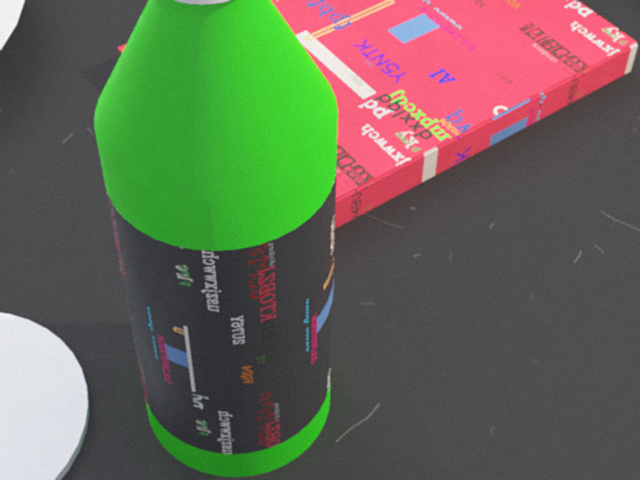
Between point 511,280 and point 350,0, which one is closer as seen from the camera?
point 511,280

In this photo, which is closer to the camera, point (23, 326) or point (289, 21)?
point (23, 326)

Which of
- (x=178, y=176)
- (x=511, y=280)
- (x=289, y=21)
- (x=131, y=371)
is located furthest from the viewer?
(x=289, y=21)

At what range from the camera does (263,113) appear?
0.929 ft

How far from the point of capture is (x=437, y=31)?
0.53 metres

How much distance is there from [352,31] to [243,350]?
0.23m

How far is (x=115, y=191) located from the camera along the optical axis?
0.999 ft

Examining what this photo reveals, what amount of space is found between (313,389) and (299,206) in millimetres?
92

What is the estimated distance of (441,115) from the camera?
487mm

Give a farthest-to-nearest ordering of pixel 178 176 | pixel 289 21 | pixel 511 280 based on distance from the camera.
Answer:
1. pixel 289 21
2. pixel 511 280
3. pixel 178 176

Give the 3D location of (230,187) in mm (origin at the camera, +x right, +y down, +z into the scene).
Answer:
(-22, -13, 287)

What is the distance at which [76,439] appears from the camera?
39.4 centimetres

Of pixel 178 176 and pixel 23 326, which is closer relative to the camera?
pixel 178 176

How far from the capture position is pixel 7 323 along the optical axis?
16.82 inches

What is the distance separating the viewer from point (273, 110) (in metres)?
0.28

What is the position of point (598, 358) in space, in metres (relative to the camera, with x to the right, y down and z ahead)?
(0.103, 0.044, 0.424)

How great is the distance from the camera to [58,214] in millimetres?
470

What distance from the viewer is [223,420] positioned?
363 mm

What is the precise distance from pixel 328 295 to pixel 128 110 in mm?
95

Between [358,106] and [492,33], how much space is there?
0.265 ft

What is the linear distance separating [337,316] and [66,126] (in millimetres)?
159

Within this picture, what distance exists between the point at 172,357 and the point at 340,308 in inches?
4.25

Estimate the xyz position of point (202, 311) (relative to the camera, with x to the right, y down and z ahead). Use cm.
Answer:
(-3.3, 2.0, 32.2)
